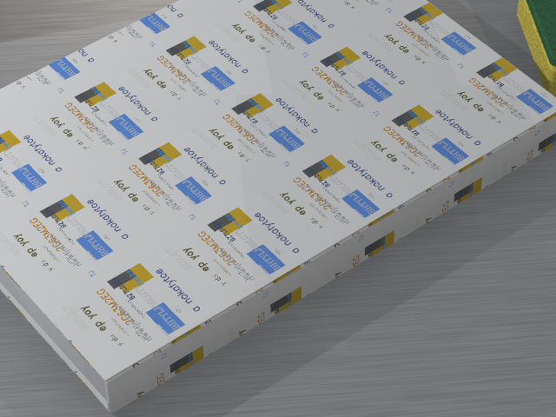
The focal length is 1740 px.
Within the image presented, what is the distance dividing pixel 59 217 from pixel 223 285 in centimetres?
8.1

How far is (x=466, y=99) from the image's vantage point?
783mm

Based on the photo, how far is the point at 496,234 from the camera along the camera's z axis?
753mm

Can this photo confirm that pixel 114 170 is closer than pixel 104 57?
Yes

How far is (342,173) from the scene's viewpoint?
2.466 ft

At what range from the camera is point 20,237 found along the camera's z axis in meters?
0.728

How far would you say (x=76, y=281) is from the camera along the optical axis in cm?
71.1

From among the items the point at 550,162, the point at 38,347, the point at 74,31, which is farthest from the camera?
the point at 74,31

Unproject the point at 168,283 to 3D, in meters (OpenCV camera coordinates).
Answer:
(-0.045, 0.031, 0.709)

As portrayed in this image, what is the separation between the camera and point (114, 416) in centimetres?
68.9

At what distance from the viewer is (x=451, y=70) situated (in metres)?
0.796

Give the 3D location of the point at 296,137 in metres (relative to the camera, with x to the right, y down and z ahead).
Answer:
(0.008, -0.031, 0.767)

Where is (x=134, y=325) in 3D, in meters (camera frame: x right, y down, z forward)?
(-0.057, 0.047, 0.694)

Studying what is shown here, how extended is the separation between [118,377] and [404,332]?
4.79 inches

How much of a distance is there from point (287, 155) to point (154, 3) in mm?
147

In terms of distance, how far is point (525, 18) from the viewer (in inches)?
32.92

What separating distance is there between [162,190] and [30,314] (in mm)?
78

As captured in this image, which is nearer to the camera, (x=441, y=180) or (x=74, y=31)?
(x=441, y=180)

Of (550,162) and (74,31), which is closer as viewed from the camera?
(550,162)

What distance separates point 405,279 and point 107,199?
5.18 inches

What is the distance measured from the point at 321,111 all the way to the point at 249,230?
79 millimetres

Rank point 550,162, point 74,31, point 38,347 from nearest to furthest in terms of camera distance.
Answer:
1. point 38,347
2. point 550,162
3. point 74,31

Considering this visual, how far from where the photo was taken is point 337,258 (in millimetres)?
729
